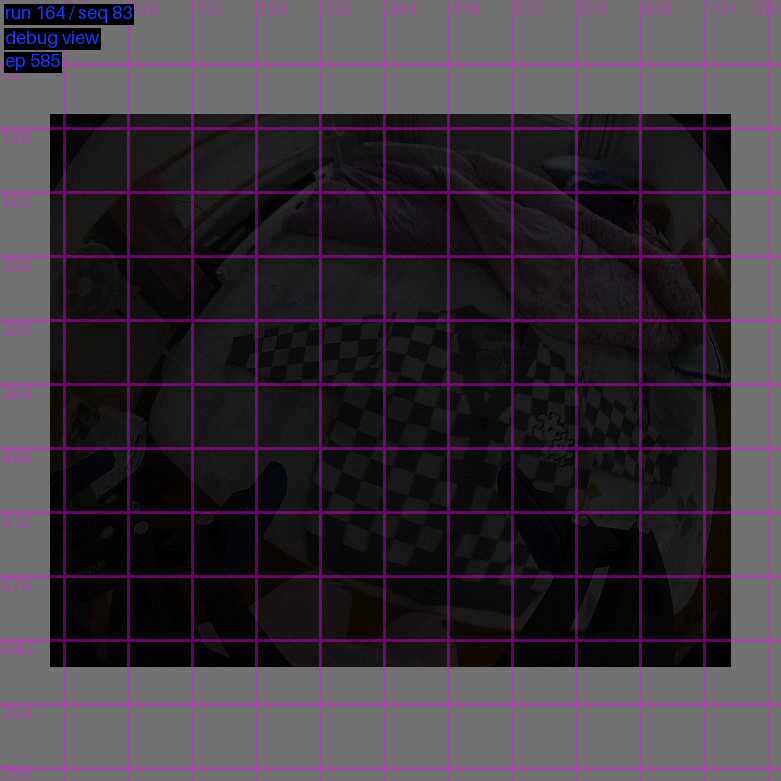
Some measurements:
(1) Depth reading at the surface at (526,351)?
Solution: Approx. 580 millimetres
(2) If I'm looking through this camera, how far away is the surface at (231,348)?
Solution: Approx. 625 millimetres
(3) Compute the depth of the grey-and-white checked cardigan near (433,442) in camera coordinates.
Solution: Approx. 504 millimetres
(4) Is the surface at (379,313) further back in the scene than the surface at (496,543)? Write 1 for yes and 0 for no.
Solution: 1
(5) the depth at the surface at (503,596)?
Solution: Approx. 377 millimetres
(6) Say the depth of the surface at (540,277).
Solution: Approx. 595 millimetres
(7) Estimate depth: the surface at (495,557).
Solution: Approx. 409 millimetres
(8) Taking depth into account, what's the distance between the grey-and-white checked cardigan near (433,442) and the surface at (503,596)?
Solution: Approx. 369 millimetres
